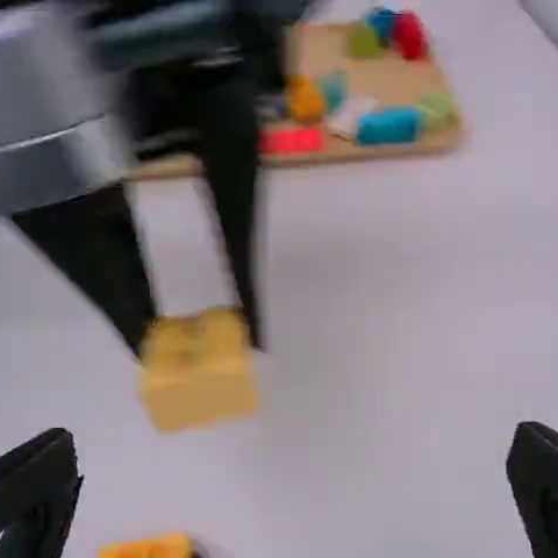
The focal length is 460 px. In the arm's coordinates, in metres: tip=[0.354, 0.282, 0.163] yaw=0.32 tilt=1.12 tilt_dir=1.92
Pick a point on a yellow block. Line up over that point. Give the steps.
Yellow block: pixel (195, 380)
Spot straight below the gripper: below the image
Gap right in the image: about -0.031 m
Gap up in the image: about 0.028 m
Image right, in the arm's axes = (cos(yaw), sin(yaw)) = (cos(0.32), sin(0.32)) = (0.949, 0.315)
Image up, in the arm's axes = (-sin(yaw), cos(yaw)) = (-0.315, 0.949)
Move = gap right * image right + gap up * image up = -0.031 * (0.949, 0.315) + 0.028 * (-0.315, 0.949) = (-0.038, 0.017) m
New position = tip + move = (0.354, 0.282) + (-0.038, 0.017) = (0.316, 0.299) m
Length of the move = sqrt((-0.038)^2 + 0.017^2) = 0.042 m
Already lined up (within 0.02 m)? 0.042 >= 0.02, so no
